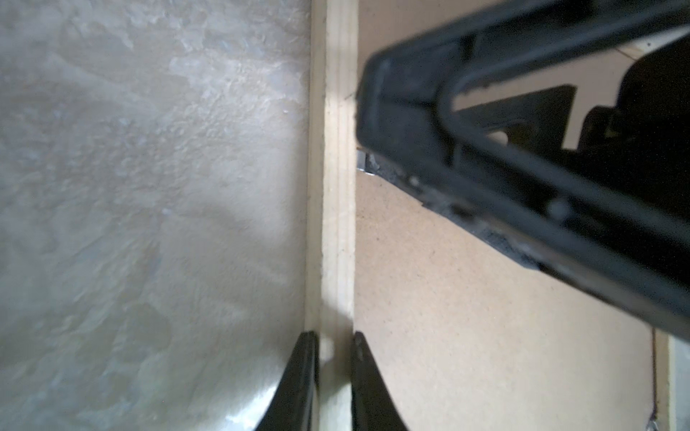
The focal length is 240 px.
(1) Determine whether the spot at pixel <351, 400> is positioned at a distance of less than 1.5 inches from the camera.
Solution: No.
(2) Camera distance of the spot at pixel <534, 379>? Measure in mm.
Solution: Around 165 millimetres.
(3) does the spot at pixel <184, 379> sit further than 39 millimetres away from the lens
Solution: Yes.
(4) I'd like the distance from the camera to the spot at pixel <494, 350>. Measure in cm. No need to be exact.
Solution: 15 centimetres.
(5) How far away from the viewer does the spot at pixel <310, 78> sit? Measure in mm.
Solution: Its depth is about 110 millimetres.
